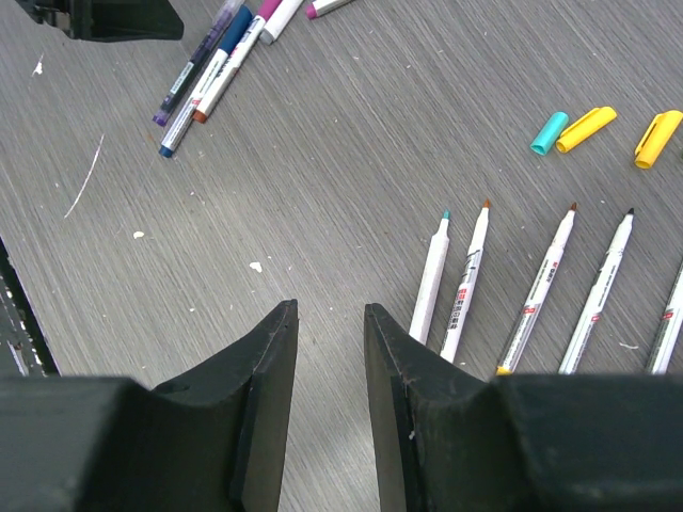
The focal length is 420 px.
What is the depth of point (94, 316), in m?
0.35
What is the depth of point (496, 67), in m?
0.32
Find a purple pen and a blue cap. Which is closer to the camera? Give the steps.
Purple pen: pixel (224, 18), depth ≈ 35.2 cm
Blue cap: pixel (549, 133), depth ≈ 29.8 cm
Compare the depths: 29.8 < 35.2
Answer: blue cap
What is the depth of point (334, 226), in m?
0.32
